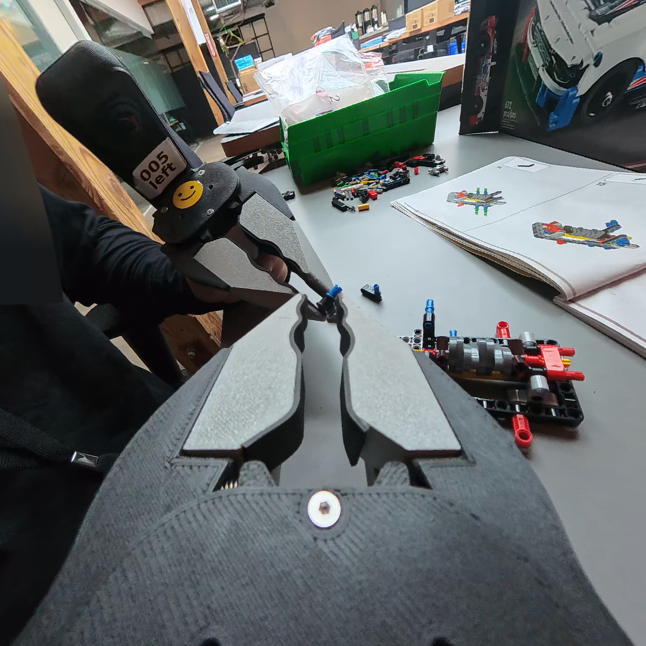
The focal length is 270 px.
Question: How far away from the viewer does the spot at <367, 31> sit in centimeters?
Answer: 498.1 cm

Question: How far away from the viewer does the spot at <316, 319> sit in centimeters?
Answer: 16.6 cm

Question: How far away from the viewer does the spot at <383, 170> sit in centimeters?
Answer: 49.3 cm

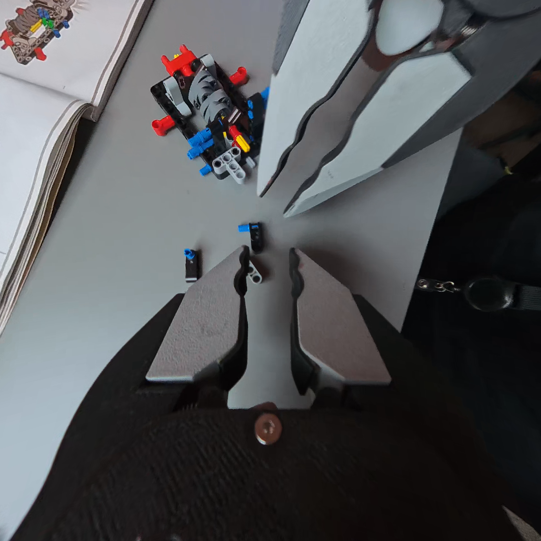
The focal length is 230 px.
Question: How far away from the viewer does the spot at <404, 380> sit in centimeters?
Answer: 6.3 cm

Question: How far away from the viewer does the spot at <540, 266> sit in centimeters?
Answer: 17.0 cm

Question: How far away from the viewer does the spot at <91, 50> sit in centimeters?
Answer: 18.3 cm

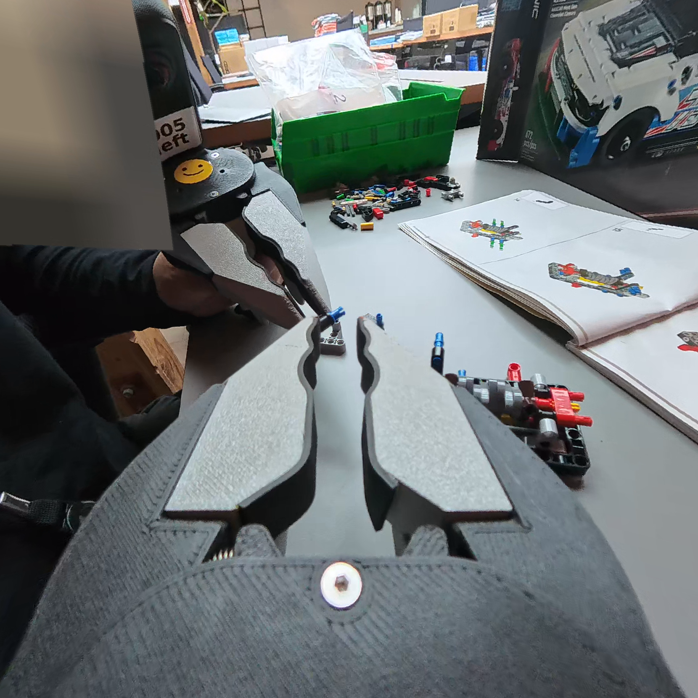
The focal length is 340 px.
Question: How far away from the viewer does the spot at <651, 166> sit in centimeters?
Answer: 36.0 cm

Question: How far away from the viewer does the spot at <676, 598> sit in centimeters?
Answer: 13.8 cm

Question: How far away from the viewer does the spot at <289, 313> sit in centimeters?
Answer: 18.0 cm

